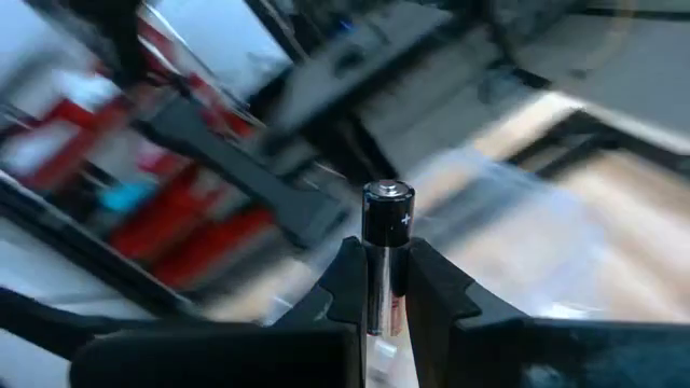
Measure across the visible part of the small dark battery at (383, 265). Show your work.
Real size ~ 4.5 cm
Edge pixels: (378, 335), (390, 180)
Size in the image = sqrt((390 - 378)**2 + (335 - 180)**2) = 155 px
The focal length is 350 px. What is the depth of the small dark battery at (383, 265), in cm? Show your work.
Depth = focal length * real size / size in the image = 350 * 4.5 / 155 = 10.2 cm
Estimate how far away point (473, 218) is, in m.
0.464
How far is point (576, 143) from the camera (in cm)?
43.4
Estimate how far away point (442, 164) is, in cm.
59.1
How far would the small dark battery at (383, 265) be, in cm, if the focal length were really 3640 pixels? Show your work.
Depth = focal length * real size / size in the image = 3640 * 4.5 / 155 = 105.7 cm
